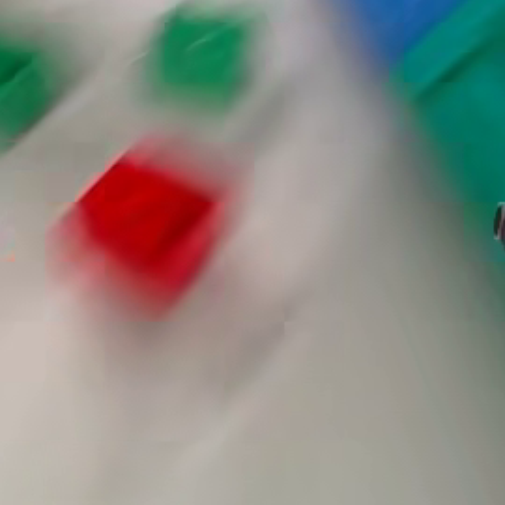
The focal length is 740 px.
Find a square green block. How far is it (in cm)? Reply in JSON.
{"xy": [201, 60], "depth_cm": 25.3}
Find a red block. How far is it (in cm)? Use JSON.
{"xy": [146, 223], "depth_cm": 19.1}
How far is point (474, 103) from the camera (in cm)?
20.5
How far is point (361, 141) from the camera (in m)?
0.25
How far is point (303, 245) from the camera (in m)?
0.22
